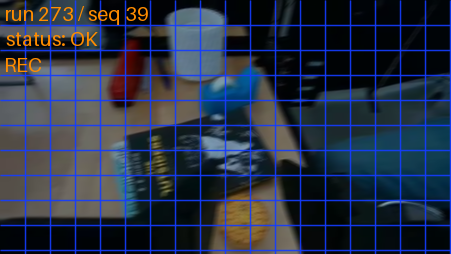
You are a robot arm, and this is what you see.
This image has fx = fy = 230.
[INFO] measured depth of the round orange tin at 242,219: 275 mm
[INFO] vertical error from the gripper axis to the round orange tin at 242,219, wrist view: down by 141 mm
